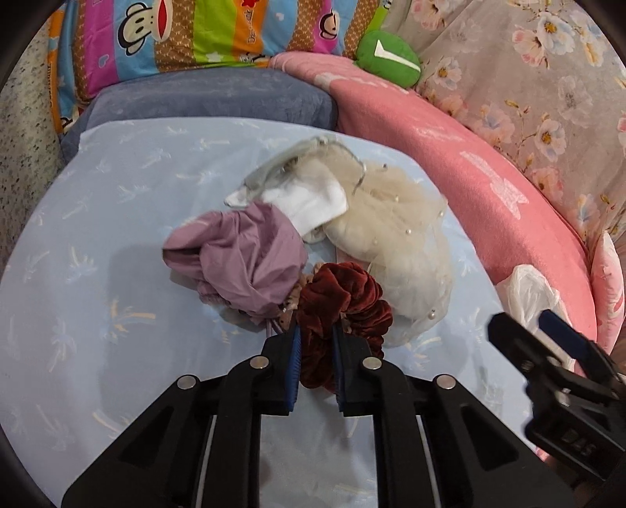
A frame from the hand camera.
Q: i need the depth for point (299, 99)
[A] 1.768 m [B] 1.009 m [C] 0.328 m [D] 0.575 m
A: D
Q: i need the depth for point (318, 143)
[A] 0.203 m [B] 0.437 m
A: A
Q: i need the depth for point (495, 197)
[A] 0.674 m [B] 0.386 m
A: B
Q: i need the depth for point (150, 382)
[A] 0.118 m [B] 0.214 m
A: A
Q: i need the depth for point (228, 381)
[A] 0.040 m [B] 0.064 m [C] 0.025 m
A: B
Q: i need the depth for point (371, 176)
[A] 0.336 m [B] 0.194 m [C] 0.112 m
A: B
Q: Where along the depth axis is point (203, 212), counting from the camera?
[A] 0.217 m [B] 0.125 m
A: A
